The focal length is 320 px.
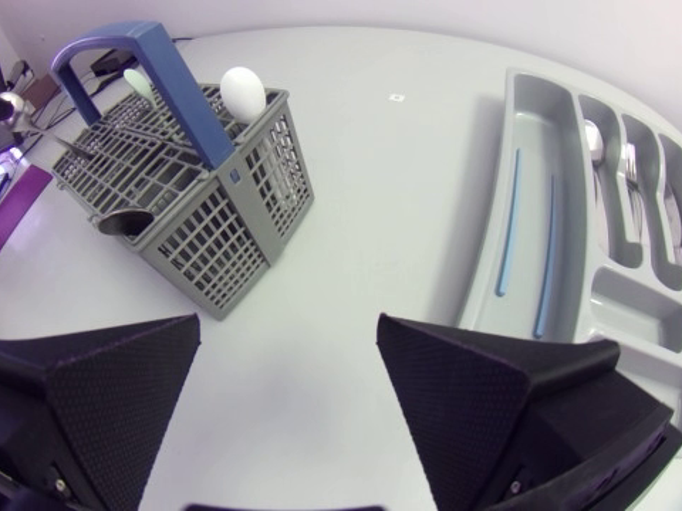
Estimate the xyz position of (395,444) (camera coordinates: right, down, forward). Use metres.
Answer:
(0.040, 0.125, 0.186)

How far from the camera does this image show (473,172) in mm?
295

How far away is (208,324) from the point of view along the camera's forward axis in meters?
0.247

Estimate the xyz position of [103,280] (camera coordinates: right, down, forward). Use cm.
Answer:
(-26.0, 3.1, 28.6)

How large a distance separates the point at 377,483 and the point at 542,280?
0.194 meters

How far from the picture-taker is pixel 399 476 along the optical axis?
0.174 metres

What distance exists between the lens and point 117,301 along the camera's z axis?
0.270m

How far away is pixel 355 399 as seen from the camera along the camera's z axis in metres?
0.206

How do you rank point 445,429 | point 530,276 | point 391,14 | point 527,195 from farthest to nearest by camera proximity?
1. point 391,14
2. point 527,195
3. point 530,276
4. point 445,429

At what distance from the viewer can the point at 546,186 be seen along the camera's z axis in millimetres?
275

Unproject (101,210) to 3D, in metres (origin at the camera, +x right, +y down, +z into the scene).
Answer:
(-0.154, -0.028, 0.167)

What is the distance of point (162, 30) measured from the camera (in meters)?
0.106

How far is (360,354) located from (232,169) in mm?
151

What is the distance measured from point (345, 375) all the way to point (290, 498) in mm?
98

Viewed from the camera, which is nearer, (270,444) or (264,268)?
(270,444)

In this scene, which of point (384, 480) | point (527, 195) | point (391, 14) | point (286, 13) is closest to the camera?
point (384, 480)

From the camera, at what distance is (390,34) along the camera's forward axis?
49.3cm

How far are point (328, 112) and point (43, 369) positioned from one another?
39.9 centimetres

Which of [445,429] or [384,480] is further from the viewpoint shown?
[384,480]

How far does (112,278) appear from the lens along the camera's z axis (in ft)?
0.939

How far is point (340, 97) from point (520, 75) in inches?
9.34

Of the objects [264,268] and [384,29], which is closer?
[264,268]

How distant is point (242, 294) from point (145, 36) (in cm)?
20.0
